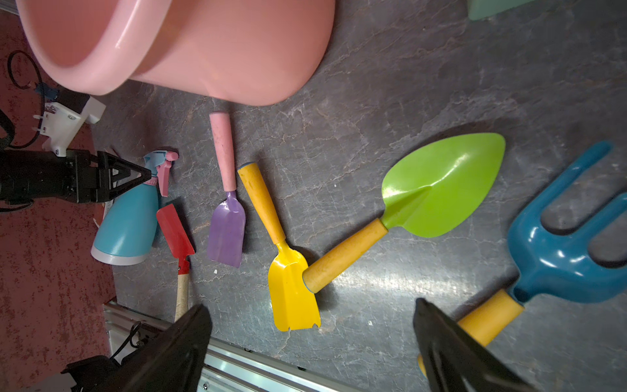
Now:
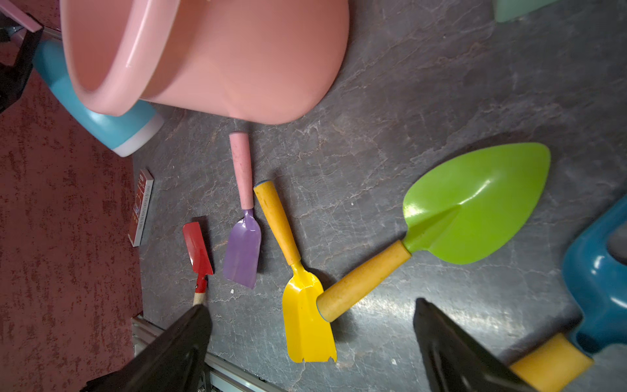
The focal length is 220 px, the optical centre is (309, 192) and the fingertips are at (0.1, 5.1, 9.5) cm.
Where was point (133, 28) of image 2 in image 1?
[125, 8]
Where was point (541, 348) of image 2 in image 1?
[488, 301]
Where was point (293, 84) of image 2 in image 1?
[279, 67]
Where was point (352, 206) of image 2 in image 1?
[335, 187]
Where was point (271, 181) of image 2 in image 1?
[255, 163]
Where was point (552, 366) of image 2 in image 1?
[495, 315]
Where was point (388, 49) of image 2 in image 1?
[371, 36]
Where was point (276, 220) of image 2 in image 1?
[261, 202]
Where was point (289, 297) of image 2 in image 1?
[275, 273]
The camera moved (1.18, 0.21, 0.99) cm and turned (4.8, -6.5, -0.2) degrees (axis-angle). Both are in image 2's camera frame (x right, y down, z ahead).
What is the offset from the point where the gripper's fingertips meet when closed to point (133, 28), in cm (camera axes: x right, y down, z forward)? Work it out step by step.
Match in image 1: (125, 8)
Lens distortion: small
Corrected for the turn = (125, 8) rotated by (-4.8, 6.5, 0.2) degrees = (173, 49)
Shift in x = 173 - 133 = 40 px
Pixels from centre = 173 - 309 = -136 px
Depth = (focal length * move right - pixels from centre * move ahead) / shift = (220 * 1.18 - (-136) * 0.99) / 40 = (259.6 - (-134.64)) / 40 = 394.24 / 40 = 9.9 cm
Right of the camera ~ -7.9 cm
Down from the camera ~ -6.9 cm
Offset = (right, down, depth) - fingertips = (-7.9, -6.9, 9.9) - (0.1, 5.1, 9.5) = (-8.0, -12.0, 0.4) cm
Between the fingers? no
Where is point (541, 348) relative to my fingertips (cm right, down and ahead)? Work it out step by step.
Match in image 1: (488, 301)
Lens distortion: small
Corrected for the turn = (488, 301) rotated by (-4.8, 6.5, 0.2) degrees = (545, 340)
Shift in y = 340 - 348 = -8 px, too small to triangulate
Estimated depth ~ 15.0 cm
Right of the camera ~ 15.9 cm
Down from the camera ~ 10.0 cm
Offset = (right, down, depth) - fingertips = (15.9, 10.0, 15.0) - (0.1, 5.1, 9.5) = (15.8, 4.9, 5.5) cm
Between the fingers? no
